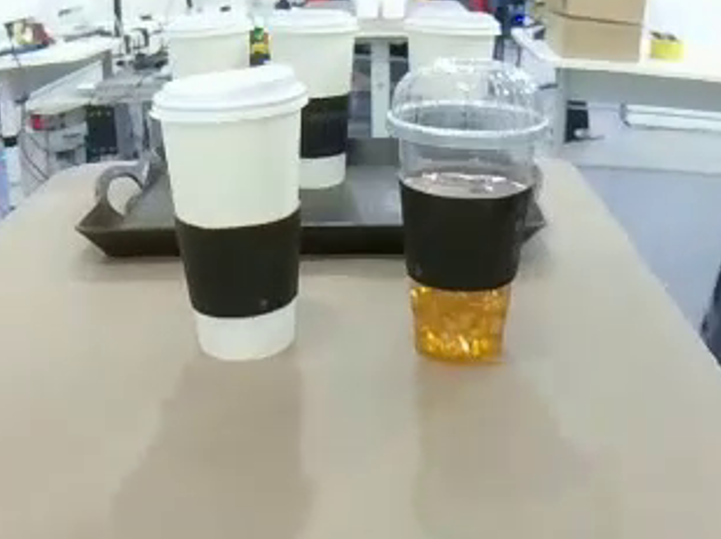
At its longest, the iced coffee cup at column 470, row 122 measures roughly 7 inches.
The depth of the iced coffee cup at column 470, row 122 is 17 inches.
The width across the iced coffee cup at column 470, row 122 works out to 3 inches.
